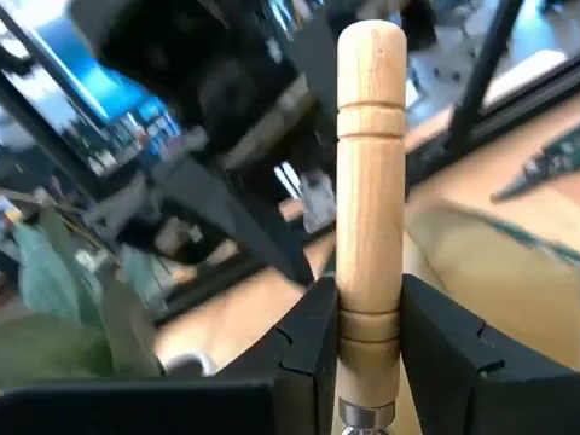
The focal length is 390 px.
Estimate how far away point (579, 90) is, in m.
0.46
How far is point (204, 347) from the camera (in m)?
0.47
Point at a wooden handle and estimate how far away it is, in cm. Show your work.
Location: (372, 41)
Opposite edges: (337, 214), (403, 214)
Apparent span = 403 − 337 = 66 px
True span ≈ 1.6 cm
Distance from the camera = focal length × true span ÷ apparent span = 390 × 1.6 ÷ 66 = 9.5 cm
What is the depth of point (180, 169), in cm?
16.8
